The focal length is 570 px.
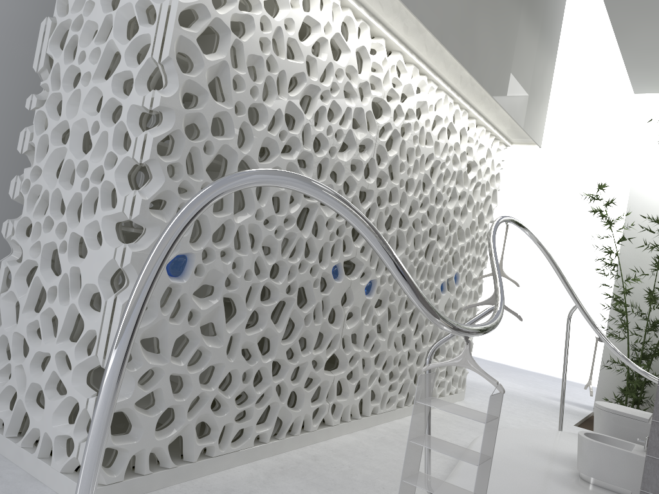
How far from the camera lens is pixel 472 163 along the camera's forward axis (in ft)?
20.3

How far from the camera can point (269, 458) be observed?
3831 millimetres

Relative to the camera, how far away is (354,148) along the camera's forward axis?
13.8ft

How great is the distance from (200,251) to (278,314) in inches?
36.5

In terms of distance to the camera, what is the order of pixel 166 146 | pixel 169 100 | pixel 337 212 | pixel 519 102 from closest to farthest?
pixel 337 212 < pixel 169 100 < pixel 166 146 < pixel 519 102

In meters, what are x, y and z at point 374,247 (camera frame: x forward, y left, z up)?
(2.10, -0.17, 0.00)

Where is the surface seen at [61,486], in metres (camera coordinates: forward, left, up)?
(2.83, 1.33, -1.19)

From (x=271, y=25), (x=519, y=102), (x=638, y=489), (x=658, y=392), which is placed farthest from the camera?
(x=519, y=102)

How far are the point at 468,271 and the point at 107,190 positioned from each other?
175 inches

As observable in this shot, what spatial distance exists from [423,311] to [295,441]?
2184mm

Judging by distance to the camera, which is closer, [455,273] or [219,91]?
[219,91]

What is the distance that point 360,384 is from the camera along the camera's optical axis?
4982mm

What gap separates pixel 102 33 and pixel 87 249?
47.1 inches

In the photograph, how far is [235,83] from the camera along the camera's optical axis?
130 inches

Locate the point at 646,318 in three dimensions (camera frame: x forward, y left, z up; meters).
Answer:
(6.85, -3.80, -0.85)

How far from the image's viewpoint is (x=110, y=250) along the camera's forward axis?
9.29 ft

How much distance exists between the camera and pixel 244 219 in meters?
3.35

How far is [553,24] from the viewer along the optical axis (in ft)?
21.2

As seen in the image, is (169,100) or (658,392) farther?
(169,100)

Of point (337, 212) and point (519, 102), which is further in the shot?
point (519, 102)

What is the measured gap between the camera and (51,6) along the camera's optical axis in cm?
450

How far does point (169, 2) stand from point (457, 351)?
4936 millimetres

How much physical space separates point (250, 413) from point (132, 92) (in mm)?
2066
